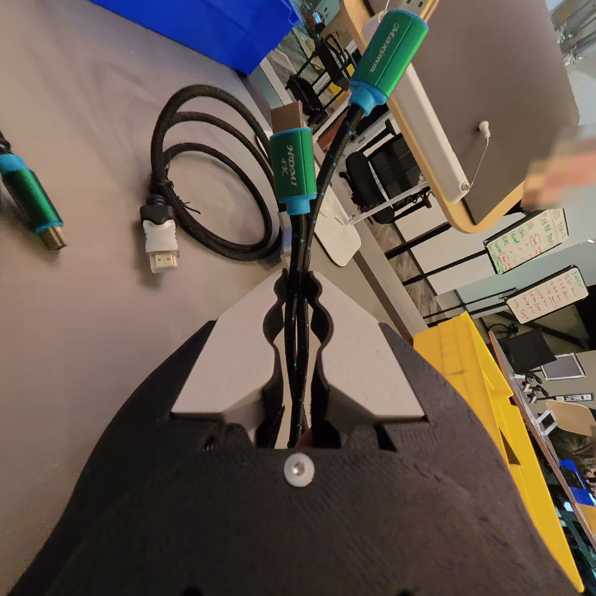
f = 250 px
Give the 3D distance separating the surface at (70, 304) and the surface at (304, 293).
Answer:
12 centimetres
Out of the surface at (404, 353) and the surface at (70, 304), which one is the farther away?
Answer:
The surface at (70, 304)
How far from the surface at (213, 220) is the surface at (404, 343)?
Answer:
20 centimetres
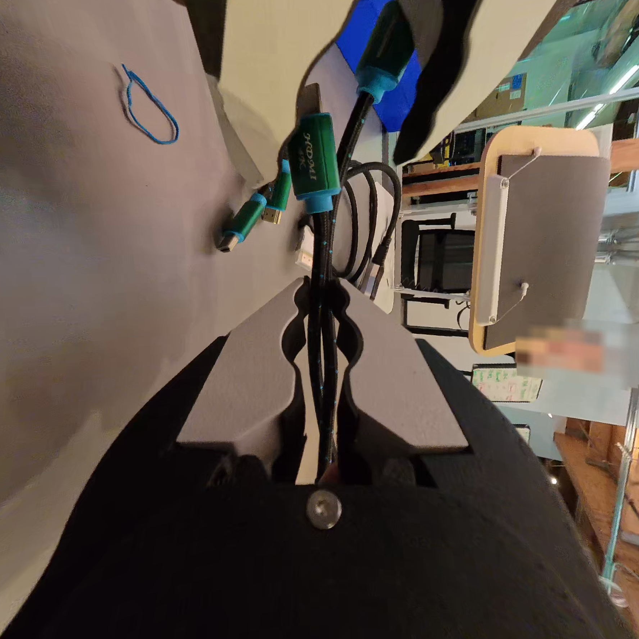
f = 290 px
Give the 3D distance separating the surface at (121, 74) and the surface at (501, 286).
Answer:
49 centimetres
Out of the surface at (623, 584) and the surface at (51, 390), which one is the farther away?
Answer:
The surface at (623, 584)
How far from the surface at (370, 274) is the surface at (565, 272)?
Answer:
41 centimetres
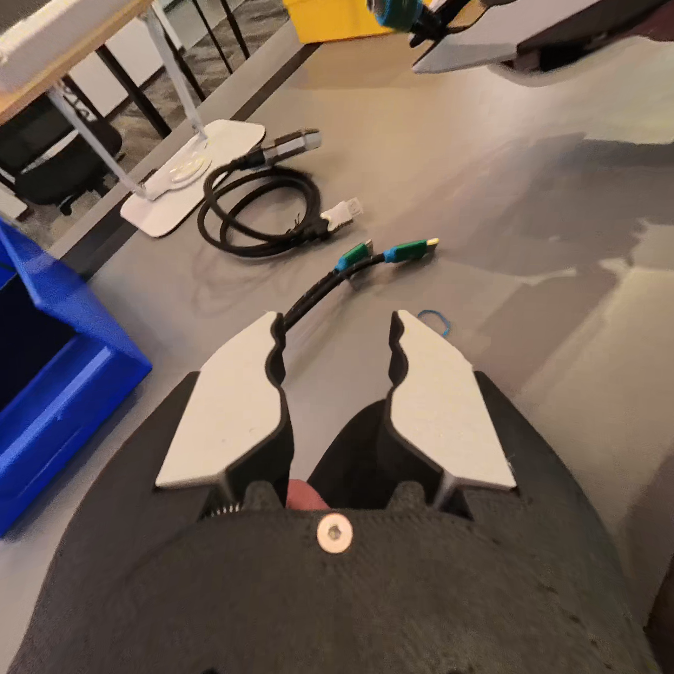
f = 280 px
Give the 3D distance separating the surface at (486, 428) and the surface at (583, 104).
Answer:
34 centimetres
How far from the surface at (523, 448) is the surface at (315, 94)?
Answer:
52 centimetres
